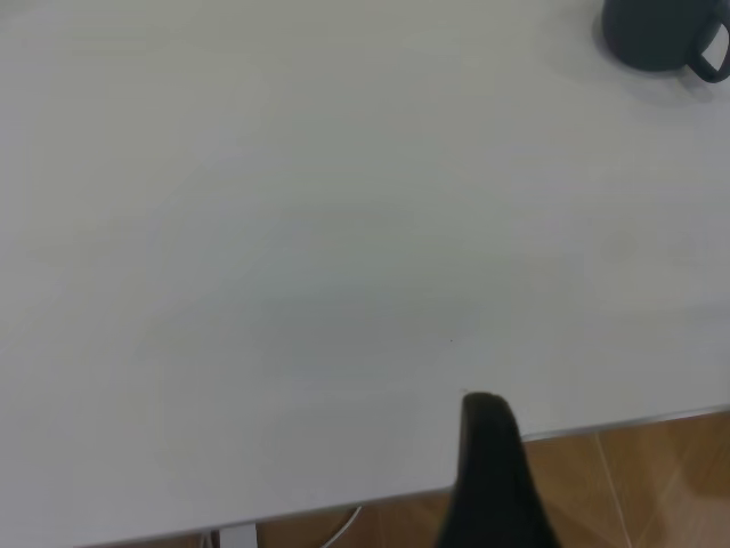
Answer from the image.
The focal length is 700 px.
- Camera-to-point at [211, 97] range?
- approximately 55.0 centimeters
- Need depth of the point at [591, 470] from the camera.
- approximately 117.0 centimeters
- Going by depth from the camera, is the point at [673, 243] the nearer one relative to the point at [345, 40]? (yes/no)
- yes
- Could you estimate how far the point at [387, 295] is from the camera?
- approximately 47.3 centimeters
